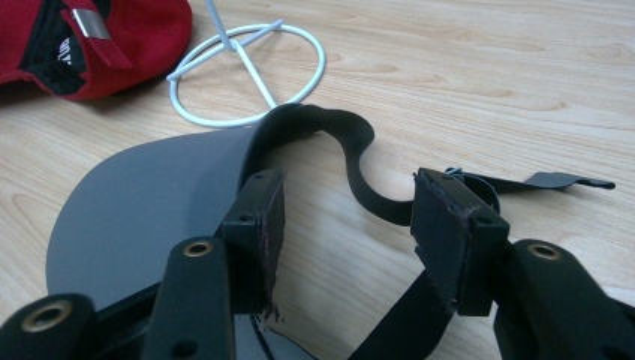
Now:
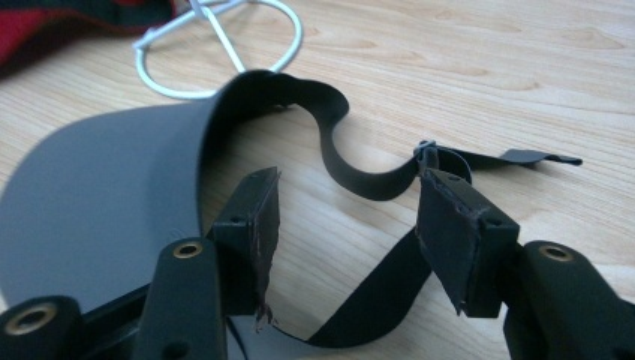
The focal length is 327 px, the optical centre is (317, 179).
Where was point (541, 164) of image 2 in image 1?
[572, 187]
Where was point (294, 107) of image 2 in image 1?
[320, 133]
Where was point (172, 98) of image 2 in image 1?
[204, 126]
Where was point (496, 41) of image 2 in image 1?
[519, 61]
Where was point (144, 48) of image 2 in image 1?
[177, 79]
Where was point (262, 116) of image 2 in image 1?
[289, 142]
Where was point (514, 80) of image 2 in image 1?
[539, 100]
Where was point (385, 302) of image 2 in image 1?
[416, 328]
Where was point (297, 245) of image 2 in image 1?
[327, 270]
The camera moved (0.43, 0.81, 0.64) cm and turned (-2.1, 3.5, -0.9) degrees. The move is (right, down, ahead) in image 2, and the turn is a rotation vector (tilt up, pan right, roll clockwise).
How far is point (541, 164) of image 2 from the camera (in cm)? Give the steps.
In image 1: (572, 187)
Lens distortion: small
Corrected for the turn = (572, 187) rotated by (2.1, -3.5, 0.9) degrees = (541, 179)
Disparity in y = 179 − 164 = 15 px
Pixels from centre = 179 − 179 = 0 px
Depth = (focal length × move down − pixels from centre × move ahead) ÷ disparity = (327 × 0.81 − 0 × 0.64) ÷ 15 = (264.87 − 0) ÷ 15 = 264.87 ÷ 15 = 17.7 cm
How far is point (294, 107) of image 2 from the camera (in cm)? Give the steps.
In image 1: (320, 133)
Lens distortion: small
Corrected for the turn = (320, 133) rotated by (2.1, -3.5, 0.9) degrees = (301, 121)
Disparity in y = 121 − 107 = 14 px
Pixels from centre = 121 − 179 = -58 px
Depth = (focal length × move down − pixels from centre × move ahead) ÷ disparity = (327 × 0.81 − (-58) × 0.64) ÷ 14 = (264.87 − (-37.12)) ÷ 14 = 301.99 ÷ 14 = 21.6 cm
